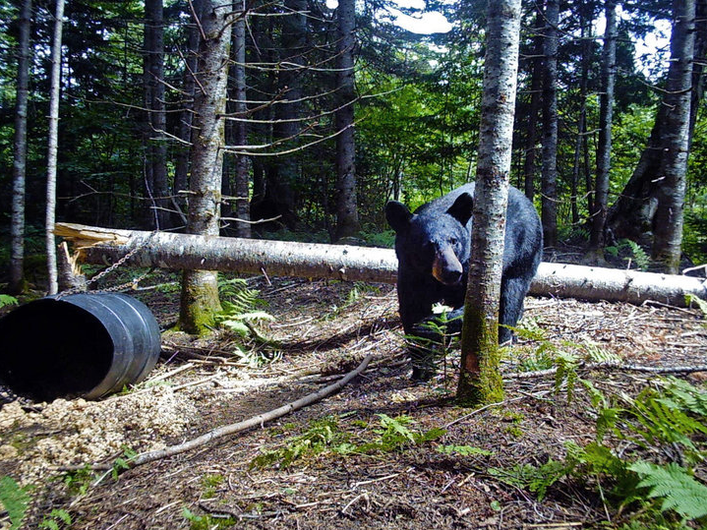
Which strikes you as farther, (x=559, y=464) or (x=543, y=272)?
(x=543, y=272)

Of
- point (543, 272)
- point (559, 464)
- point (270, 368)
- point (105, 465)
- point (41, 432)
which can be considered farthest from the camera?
point (543, 272)

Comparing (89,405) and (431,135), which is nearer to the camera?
(89,405)

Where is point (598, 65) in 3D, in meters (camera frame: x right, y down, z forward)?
(7.22, -5.89, 12.43)

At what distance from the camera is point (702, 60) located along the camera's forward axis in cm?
643

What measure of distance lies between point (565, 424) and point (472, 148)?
38.0 feet

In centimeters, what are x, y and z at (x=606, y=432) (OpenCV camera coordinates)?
(118, 78, 199)

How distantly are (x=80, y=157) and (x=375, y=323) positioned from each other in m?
10.4

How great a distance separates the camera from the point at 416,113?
1461cm

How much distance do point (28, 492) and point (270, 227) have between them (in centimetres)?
1331

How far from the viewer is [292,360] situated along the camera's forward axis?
4.94 meters

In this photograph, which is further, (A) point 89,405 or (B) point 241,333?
(B) point 241,333

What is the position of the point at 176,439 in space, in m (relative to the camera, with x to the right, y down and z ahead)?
(-1.33, 1.30, 3.24)

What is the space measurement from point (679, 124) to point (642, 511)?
715 cm

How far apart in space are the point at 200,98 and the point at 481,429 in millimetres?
4787

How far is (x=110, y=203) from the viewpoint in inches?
594

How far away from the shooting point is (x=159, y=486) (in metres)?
2.42

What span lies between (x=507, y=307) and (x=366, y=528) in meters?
2.93

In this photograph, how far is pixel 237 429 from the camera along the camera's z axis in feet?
10.1

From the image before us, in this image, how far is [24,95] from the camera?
717cm

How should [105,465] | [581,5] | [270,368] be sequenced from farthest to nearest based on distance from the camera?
[581,5] → [270,368] → [105,465]

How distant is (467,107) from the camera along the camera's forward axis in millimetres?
14394

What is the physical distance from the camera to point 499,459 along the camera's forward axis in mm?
2084
